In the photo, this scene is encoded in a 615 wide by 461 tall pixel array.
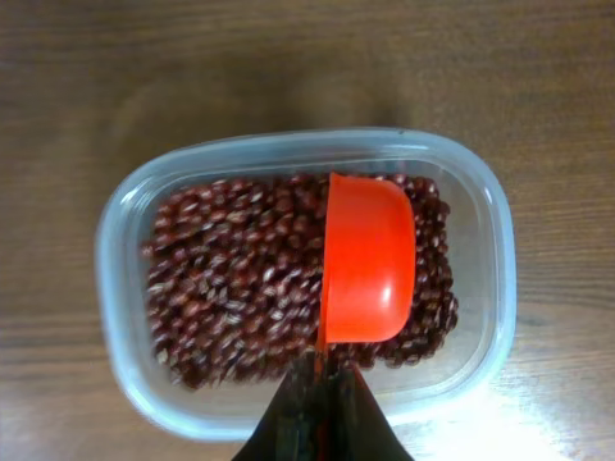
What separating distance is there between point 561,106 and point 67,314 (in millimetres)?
304

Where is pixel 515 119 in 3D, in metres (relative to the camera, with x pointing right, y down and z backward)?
(0.118, -0.063, -0.229)

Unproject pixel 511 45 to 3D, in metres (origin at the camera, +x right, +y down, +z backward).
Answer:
(0.115, -0.104, -0.226)

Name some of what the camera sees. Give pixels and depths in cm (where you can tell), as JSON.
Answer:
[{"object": "beans", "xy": [233, 282], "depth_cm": 18.2}, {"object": "orange scoop", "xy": [369, 274]}]

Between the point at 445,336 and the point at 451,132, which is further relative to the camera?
the point at 451,132

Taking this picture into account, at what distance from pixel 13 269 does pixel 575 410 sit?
33.8cm

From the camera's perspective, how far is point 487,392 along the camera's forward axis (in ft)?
0.79

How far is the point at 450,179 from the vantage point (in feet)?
0.56

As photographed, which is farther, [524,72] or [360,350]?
[524,72]

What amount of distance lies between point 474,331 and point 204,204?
0.13m

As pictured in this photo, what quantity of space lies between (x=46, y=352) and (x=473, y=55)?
29.3 centimetres

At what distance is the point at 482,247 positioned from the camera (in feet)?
0.56

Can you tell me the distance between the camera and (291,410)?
69 mm

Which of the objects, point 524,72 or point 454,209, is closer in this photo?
point 454,209

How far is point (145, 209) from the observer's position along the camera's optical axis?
6.52 inches

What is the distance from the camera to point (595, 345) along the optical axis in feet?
0.78

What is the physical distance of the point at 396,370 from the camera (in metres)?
0.19

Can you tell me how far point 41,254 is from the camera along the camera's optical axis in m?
0.24
